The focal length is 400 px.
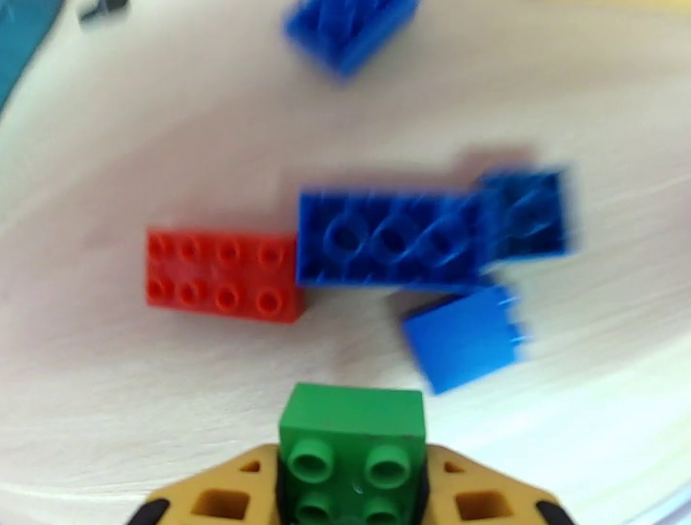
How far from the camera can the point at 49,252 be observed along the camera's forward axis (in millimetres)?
173

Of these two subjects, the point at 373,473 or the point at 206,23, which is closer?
the point at 373,473

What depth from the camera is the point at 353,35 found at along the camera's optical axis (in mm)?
132

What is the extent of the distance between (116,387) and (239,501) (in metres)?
0.144

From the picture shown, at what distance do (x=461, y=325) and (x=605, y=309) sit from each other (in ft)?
0.237

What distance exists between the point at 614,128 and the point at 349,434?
165 millimetres

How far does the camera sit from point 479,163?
5.81 inches

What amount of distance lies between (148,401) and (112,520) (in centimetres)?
11.6

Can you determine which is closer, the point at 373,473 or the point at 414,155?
the point at 373,473

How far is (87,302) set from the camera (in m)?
0.171

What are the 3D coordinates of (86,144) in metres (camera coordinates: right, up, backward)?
(-0.135, 0.062, -0.167)

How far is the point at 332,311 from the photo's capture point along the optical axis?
15.7 centimetres

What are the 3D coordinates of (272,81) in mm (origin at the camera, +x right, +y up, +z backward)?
(-31, 77, -155)

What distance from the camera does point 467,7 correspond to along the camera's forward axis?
14.3 centimetres

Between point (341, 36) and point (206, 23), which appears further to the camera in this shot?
point (206, 23)

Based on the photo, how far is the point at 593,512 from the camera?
14.8 centimetres

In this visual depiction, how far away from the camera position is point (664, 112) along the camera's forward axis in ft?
0.440

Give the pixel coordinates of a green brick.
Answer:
(353, 446)
